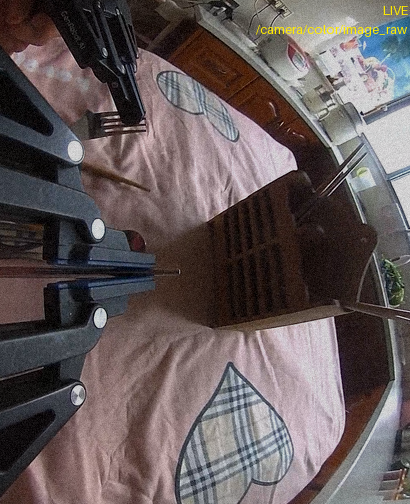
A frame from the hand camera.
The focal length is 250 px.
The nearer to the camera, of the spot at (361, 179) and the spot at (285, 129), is the spot at (285, 129).
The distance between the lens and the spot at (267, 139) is 61.5 cm.
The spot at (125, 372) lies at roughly 18.6 cm from the camera.
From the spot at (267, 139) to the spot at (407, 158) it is 195.0 cm.
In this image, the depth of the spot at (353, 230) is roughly 24.3 cm.
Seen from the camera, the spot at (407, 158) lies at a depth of 158.5 cm.
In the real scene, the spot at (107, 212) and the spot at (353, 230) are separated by 25.6 cm, point to point.
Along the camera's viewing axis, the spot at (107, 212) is 22.8 cm out.
